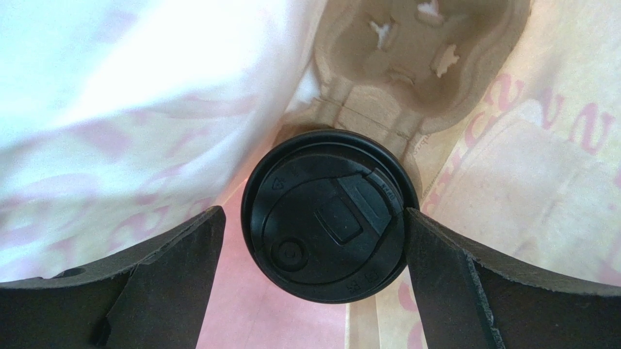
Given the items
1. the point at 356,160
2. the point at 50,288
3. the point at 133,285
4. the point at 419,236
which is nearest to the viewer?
the point at 50,288

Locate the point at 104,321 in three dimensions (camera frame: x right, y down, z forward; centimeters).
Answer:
(-4.4, 3.0, 6.5)

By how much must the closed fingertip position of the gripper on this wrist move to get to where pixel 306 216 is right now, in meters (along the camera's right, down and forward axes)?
(-0.003, 0.000, 0.003)

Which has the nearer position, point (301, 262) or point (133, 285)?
point (133, 285)

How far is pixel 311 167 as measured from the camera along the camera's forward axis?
0.150 m

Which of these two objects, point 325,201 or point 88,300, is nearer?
point 88,300

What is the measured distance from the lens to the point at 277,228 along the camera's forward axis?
0.153m

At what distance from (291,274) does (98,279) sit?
0.099 m

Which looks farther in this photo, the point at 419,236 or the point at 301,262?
the point at 301,262

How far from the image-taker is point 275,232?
154mm

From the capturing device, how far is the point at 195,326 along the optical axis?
0.374ft

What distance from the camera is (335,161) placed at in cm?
14.9

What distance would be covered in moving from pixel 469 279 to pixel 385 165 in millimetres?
77

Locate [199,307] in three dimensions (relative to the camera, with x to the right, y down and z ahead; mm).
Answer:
(-44, 49, 118)

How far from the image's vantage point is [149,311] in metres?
0.082

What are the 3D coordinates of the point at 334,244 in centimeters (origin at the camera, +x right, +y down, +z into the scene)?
(0.9, 3.2, 15.2)

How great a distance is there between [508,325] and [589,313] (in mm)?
23

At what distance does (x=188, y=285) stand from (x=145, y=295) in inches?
1.12

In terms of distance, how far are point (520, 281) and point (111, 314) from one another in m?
0.088

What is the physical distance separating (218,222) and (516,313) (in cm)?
11.4

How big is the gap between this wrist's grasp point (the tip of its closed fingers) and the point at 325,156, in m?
0.029

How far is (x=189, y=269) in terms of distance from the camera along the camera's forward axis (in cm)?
10.8

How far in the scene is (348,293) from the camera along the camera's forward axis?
15.4 centimetres

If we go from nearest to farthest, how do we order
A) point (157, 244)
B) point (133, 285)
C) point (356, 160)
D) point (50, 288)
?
1. point (50, 288)
2. point (133, 285)
3. point (157, 244)
4. point (356, 160)

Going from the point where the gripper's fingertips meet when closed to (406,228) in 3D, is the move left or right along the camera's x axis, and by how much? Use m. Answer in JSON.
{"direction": "right", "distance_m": 0.043}

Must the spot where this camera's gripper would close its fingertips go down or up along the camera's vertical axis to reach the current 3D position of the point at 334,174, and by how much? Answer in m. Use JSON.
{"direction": "up", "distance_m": 0.020}

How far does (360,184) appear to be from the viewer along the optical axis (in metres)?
0.149
